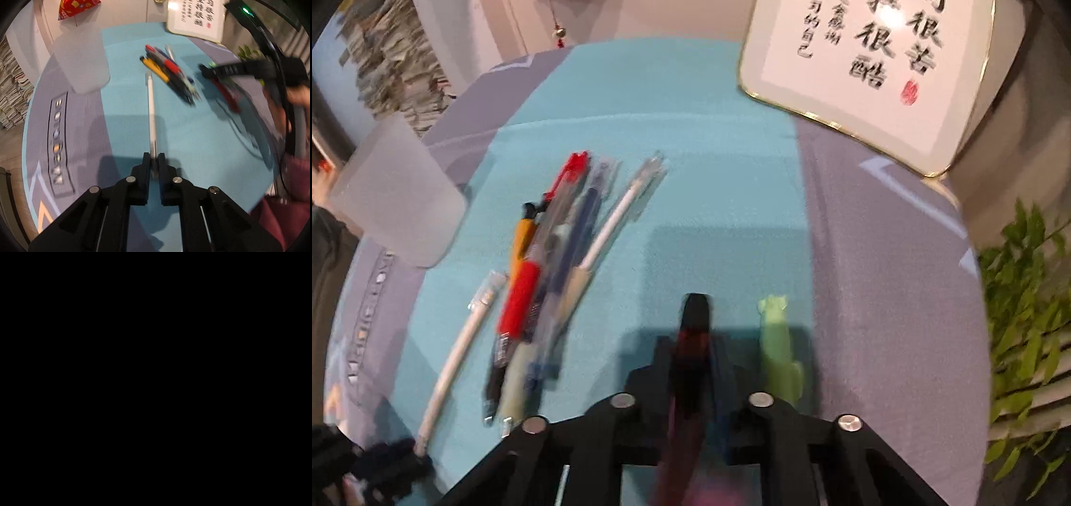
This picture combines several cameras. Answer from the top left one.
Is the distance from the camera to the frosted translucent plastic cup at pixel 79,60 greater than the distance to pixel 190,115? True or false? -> False.
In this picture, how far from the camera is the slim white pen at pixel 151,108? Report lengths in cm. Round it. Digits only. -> 15
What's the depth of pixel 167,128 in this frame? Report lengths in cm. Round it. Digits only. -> 15
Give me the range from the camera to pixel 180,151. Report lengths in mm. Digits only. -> 134
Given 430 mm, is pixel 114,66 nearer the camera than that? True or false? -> True.
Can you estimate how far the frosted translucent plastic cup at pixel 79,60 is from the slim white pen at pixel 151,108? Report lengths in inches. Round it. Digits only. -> 4
